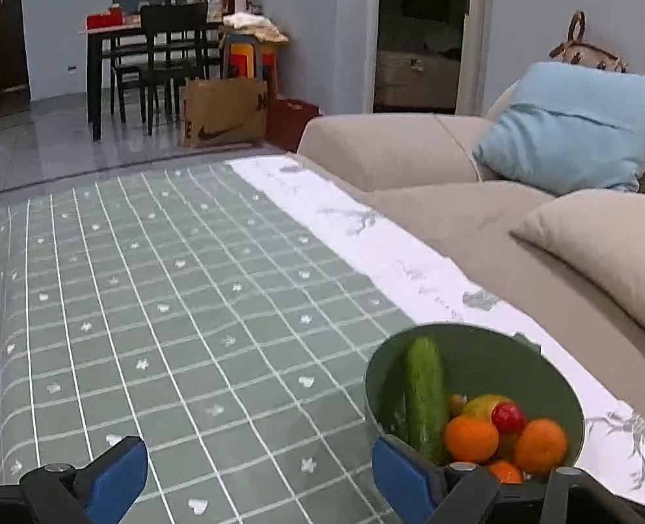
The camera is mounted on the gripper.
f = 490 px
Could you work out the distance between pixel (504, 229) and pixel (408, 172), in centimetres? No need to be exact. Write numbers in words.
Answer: thirty centimetres
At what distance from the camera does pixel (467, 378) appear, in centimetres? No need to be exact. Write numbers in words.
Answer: forty-five centimetres
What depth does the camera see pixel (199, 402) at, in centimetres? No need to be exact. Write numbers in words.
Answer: forty-three centimetres
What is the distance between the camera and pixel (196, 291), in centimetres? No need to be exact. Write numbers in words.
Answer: sixty centimetres
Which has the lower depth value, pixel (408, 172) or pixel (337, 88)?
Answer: pixel (408, 172)
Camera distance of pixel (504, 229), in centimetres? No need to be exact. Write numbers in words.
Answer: eighty-four centimetres
